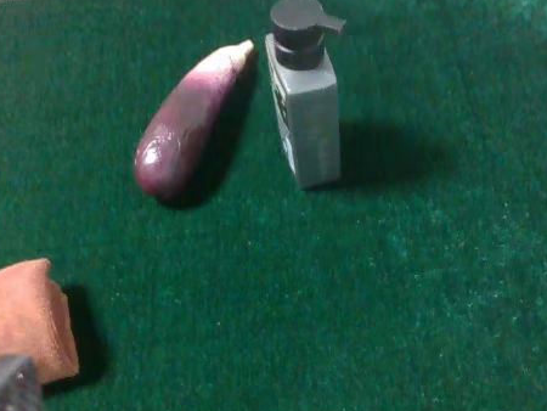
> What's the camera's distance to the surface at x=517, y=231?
50.5 centimeters.
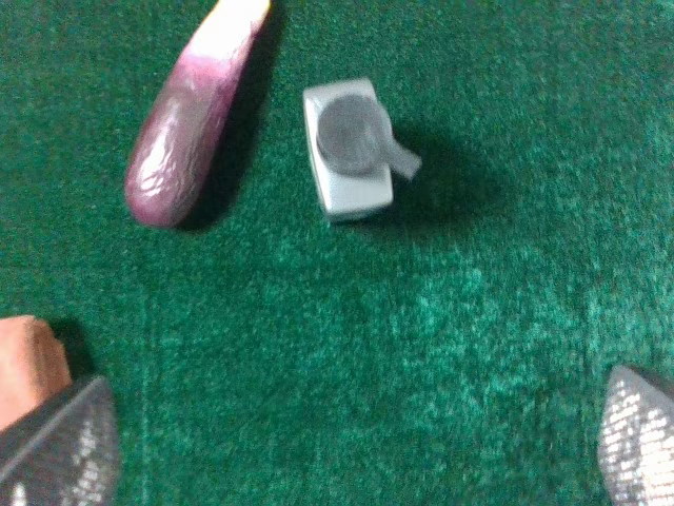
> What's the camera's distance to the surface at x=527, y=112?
41.0 centimeters.
